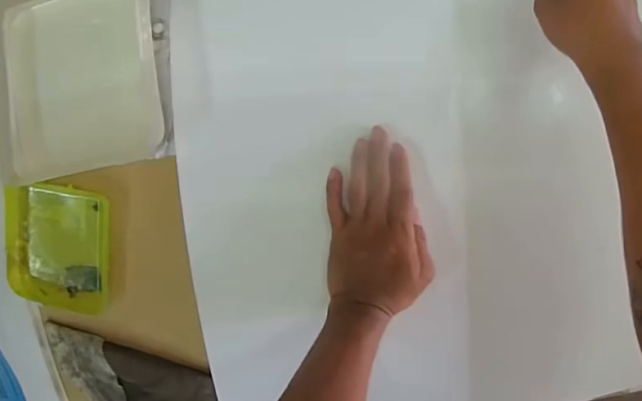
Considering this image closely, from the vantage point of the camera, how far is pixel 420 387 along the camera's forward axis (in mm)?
518

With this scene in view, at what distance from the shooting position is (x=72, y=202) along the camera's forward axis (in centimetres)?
48.5

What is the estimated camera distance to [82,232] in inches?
19.42

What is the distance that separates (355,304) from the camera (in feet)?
1.47

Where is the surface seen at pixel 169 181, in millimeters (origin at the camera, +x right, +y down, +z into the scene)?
(-149, -17, 474)

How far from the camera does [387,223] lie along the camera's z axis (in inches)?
17.54

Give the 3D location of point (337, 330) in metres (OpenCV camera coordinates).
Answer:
(0.011, 0.112, 0.427)

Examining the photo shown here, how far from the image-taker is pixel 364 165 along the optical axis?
18.00 inches

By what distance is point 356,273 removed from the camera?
0.45m

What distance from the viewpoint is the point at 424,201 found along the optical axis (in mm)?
480

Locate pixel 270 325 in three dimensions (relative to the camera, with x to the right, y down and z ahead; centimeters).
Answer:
(-5.3, 12.4, 49.2)

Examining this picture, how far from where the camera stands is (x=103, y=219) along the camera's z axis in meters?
0.48
